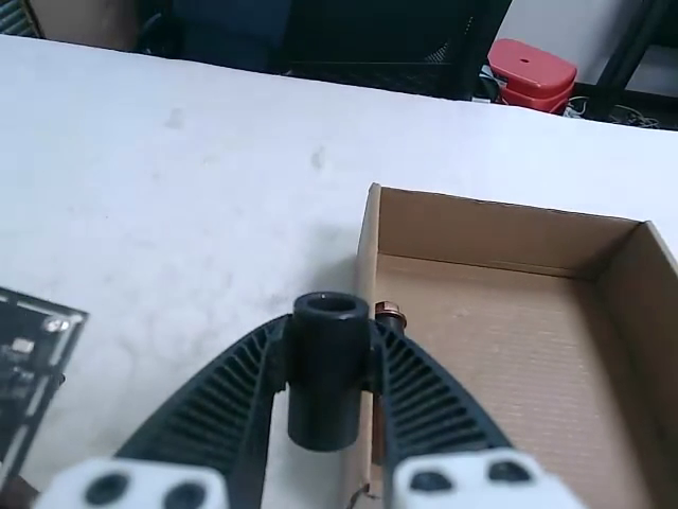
Input: How far into the scene is pixel (54, 260), counting from the camera? A rough figure will do.
Output: Roughly 25 cm.
Input: Does pixel (467, 128) or the upright sleeve at (326, 371) sit farther from the camera?
Output: Pixel (467, 128).
Input: Which is the closer of the two, pixel (603, 387) or pixel (333, 334)?
Output: Pixel (333, 334).
Input: Say the depth of pixel (304, 390). A rough figure will do.
Output: Roughly 12 cm.
Input: If I'm looking through this camera, how far away is pixel (266, 198)? A rough figure will do.
Output: Roughly 30 cm.
Input: please estimate depth for pixel (448, 416)
A rough figure will do.
Output: Roughly 9 cm.
